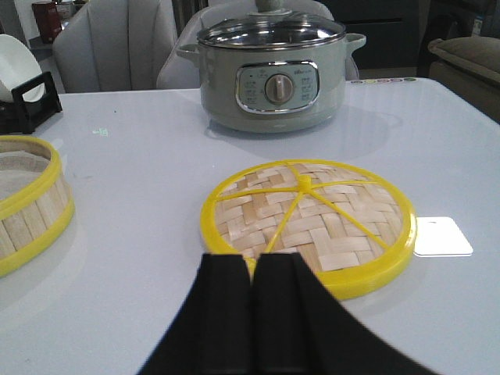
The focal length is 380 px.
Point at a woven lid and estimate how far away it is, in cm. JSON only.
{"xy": [330, 211], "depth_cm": 36.7}
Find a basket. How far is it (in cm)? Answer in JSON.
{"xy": [37, 211], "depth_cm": 38.2}
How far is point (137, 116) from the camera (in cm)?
72.6
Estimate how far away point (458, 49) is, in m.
1.42
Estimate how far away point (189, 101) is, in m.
0.79
